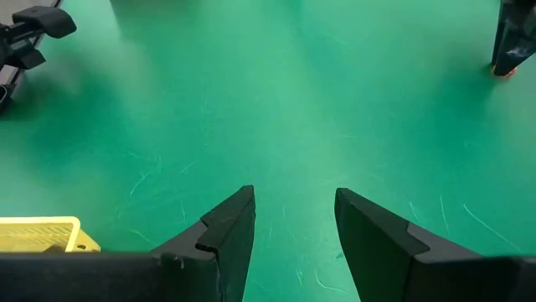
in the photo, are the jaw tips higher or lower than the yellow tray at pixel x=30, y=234 Higher
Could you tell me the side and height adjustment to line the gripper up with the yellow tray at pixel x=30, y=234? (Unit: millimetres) Left: 214 millimeters / down: 89 millimeters
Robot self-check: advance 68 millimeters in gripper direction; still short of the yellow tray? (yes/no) Yes
